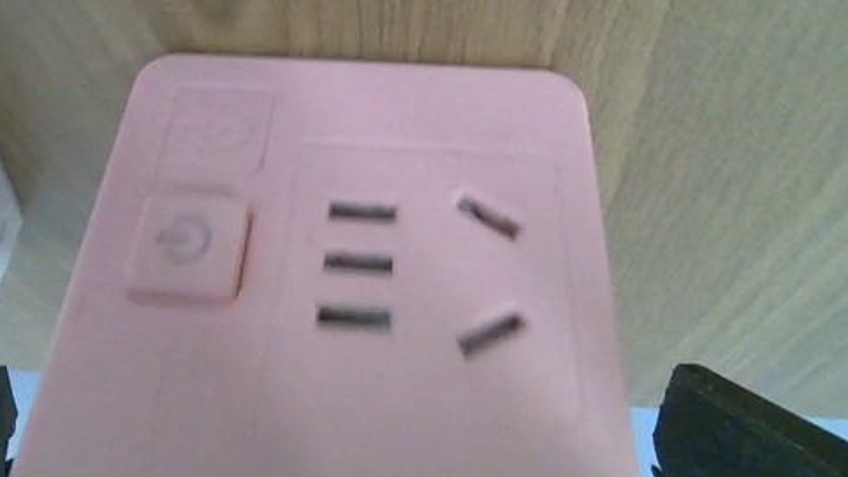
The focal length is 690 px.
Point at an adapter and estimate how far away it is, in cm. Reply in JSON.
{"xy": [335, 349], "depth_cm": 7.3}
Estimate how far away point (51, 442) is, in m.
0.068
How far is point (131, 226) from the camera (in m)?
0.081
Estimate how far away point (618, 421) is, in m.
0.068
